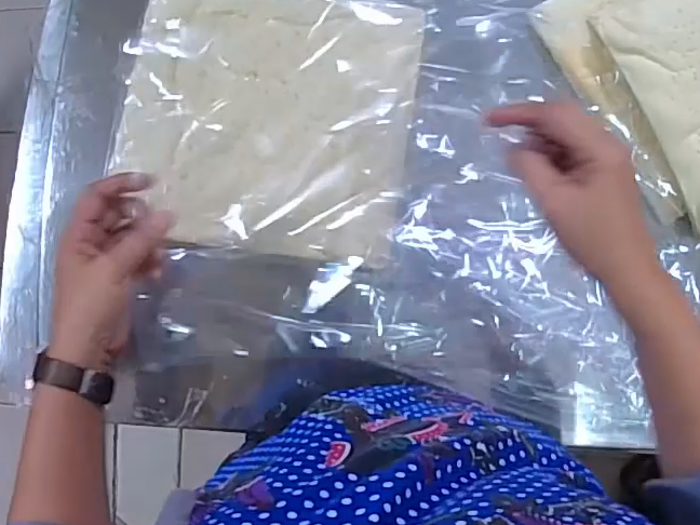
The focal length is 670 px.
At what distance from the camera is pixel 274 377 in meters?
0.569

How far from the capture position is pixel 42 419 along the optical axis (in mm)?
391

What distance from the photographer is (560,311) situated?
1.915 ft

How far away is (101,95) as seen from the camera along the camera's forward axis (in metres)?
0.557

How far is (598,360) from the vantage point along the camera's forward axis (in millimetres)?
585

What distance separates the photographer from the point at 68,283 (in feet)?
1.368

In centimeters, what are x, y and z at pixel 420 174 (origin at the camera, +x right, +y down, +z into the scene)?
(6.2, -7.9, 58.7)

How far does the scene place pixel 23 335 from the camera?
581mm

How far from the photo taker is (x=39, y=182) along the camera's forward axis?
579 millimetres

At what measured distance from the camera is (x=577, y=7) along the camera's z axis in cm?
59.8
